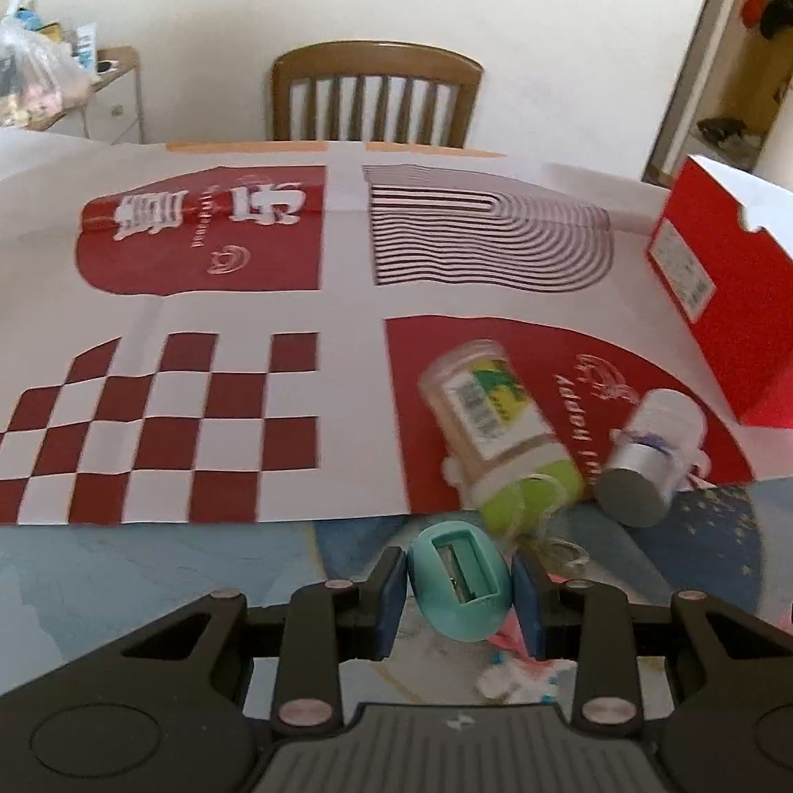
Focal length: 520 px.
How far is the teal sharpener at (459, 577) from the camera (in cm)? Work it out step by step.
Physical span ≈ 3.7 cm
Opposite edges: (443, 521), (479, 641)
Apparent span = √((479 - 443)² + (641 - 521)²) = 125 px
Distance = focal length · physical span / apparent span = 520 · 3.7 / 125 = 15.4 cm
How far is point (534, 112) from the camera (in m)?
1.074
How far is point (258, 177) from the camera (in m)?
0.399
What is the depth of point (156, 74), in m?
0.782
